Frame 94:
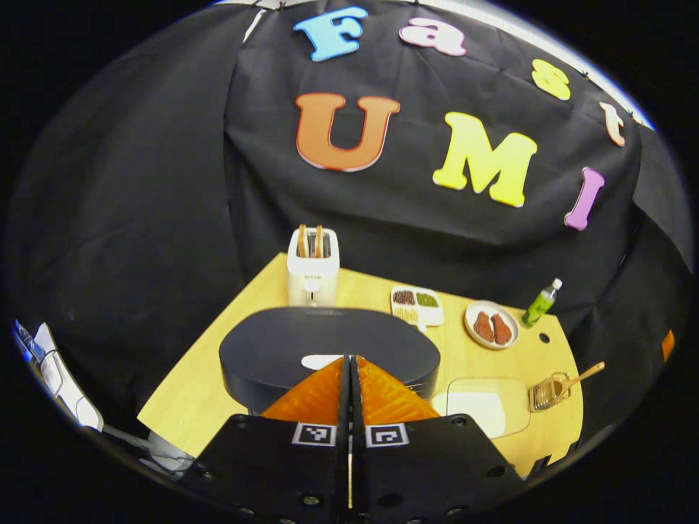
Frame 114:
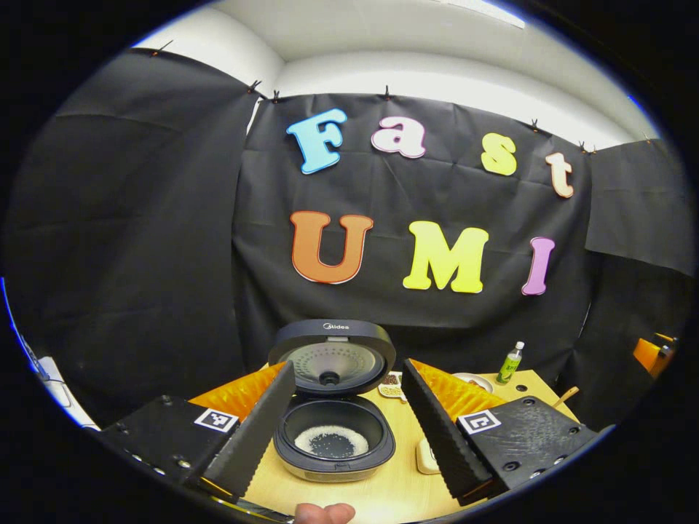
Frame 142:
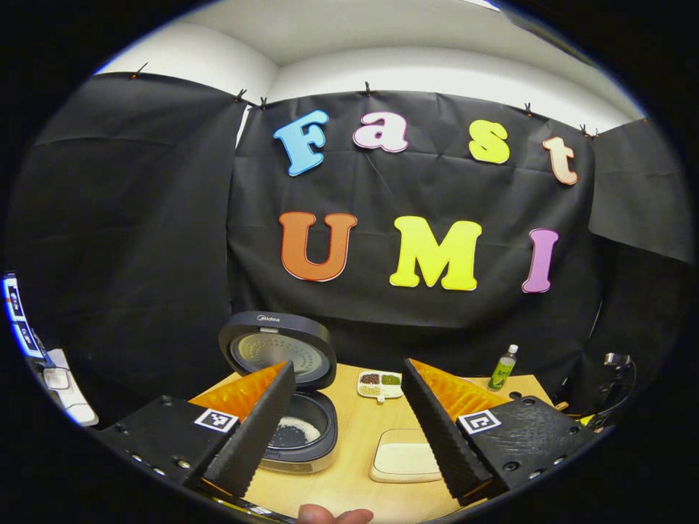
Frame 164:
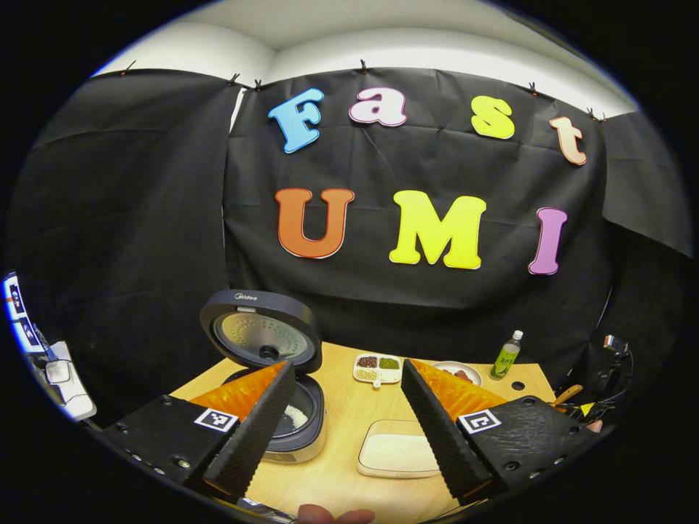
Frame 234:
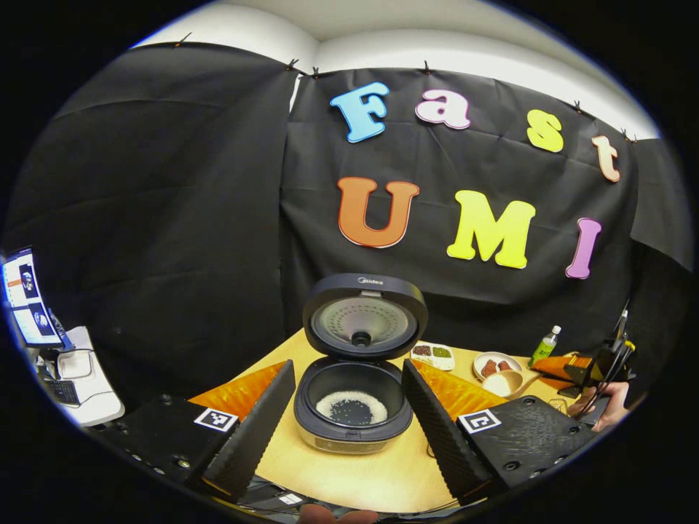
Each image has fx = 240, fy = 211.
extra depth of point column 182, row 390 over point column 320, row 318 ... 240 mm
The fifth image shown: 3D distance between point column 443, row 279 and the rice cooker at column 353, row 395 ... 595 mm
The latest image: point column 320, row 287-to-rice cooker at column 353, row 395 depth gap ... 88 mm
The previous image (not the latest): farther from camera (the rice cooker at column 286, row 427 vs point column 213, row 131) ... point column 213, row 131
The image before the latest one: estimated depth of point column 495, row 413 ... 59 mm
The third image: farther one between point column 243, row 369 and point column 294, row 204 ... point column 294, row 204
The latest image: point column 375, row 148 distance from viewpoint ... 824 mm
